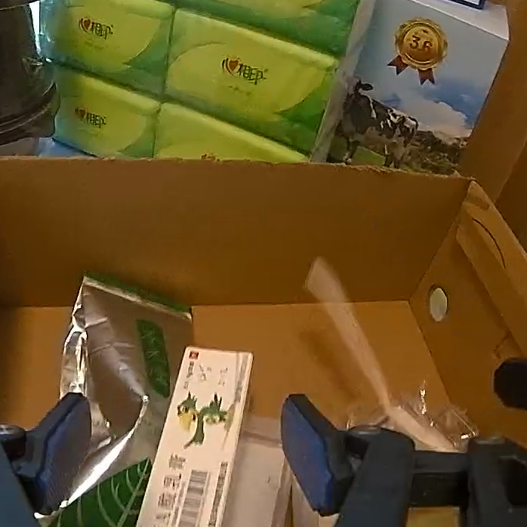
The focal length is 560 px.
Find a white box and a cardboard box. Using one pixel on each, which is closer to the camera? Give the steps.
White box: pixel (184, 505), depth ≈ 24.8 cm
Cardboard box: pixel (235, 253), depth ≈ 37.5 cm
Compare the depths: 24.8 < 37.5
Closer to the camera: white box
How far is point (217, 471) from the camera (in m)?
0.261
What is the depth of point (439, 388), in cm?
38.3
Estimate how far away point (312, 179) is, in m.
0.335
